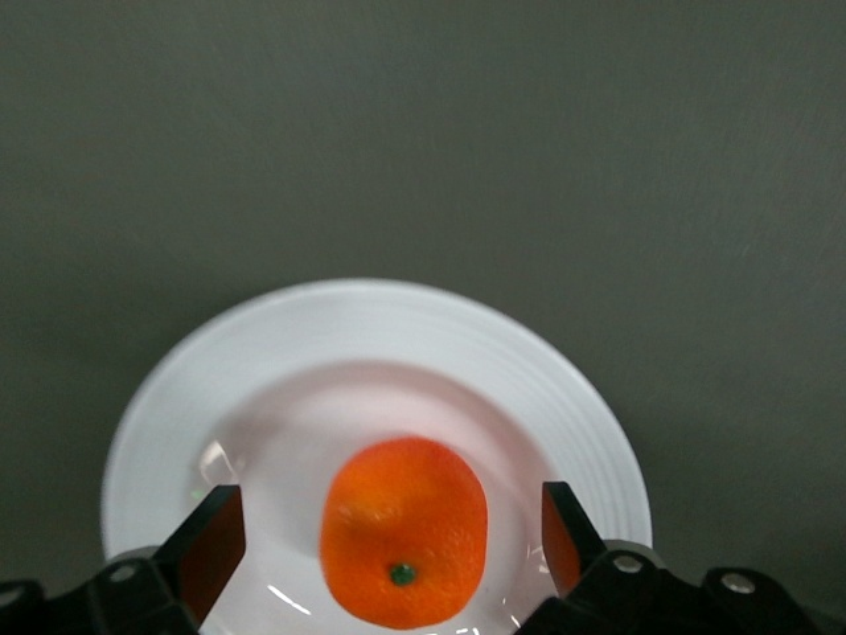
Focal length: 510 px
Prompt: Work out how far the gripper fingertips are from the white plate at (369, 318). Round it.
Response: 3 in

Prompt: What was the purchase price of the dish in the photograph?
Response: The purchase price of the dish cannot be determined from the photograph.

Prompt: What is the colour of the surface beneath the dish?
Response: The surface is dark grey with a slight greenish tint.

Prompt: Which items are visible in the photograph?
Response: An orange fruit, a white plate and two gripper jaws.

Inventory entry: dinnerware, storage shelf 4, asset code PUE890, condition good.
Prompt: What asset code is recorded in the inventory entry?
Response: PUE890

